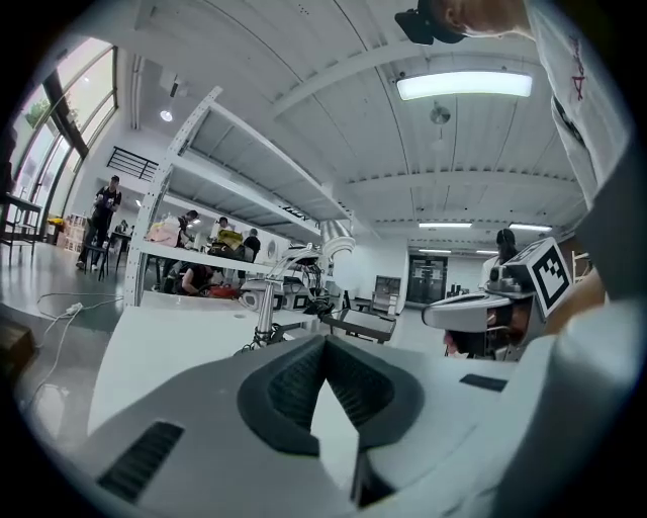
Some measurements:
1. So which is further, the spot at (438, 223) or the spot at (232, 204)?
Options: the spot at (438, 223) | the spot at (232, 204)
the spot at (438, 223)
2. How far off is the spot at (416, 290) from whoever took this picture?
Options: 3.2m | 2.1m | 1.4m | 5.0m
5.0m
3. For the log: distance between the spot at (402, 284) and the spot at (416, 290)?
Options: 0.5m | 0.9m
0.9m
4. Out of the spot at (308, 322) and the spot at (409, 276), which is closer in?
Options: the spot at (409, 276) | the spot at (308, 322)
the spot at (308, 322)
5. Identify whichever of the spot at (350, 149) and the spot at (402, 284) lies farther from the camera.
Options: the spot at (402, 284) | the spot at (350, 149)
the spot at (402, 284)
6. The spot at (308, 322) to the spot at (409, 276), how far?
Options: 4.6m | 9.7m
4.6m
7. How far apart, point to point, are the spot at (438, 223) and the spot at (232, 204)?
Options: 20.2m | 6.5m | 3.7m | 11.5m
3.7m
